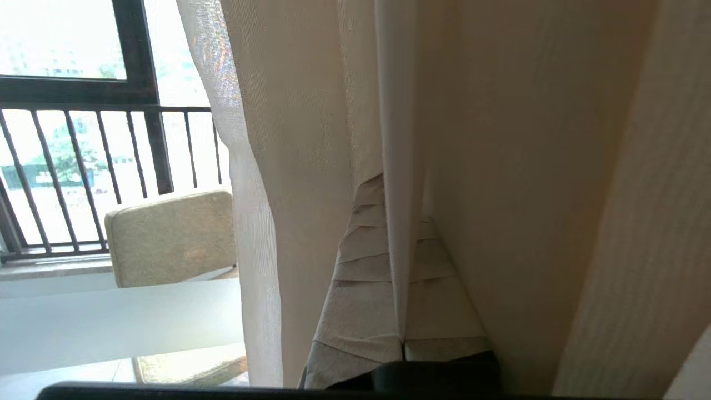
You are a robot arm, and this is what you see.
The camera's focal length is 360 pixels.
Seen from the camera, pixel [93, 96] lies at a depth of 155 cm.
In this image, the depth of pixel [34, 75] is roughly 148 cm.
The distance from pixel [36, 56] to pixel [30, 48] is 3 cm.
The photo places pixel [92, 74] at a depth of 154 cm.
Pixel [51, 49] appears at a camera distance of 146 cm.
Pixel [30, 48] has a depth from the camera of 145 cm.
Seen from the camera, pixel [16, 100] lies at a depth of 148 cm.
